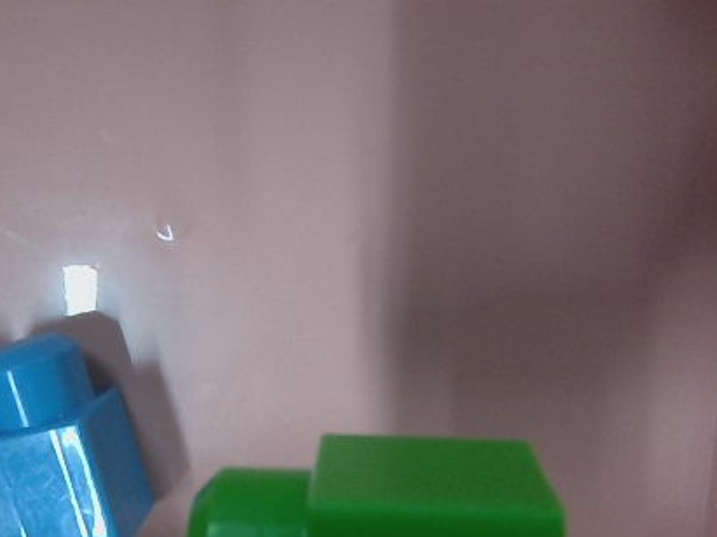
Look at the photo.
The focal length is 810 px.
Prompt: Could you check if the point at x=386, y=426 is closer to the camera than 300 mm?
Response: yep

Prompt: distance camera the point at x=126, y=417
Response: 227 mm

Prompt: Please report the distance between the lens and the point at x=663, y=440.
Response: 231 mm

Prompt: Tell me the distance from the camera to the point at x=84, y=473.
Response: 200 mm

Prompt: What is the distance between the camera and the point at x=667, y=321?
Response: 227 mm

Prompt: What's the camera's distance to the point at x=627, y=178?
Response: 223 mm

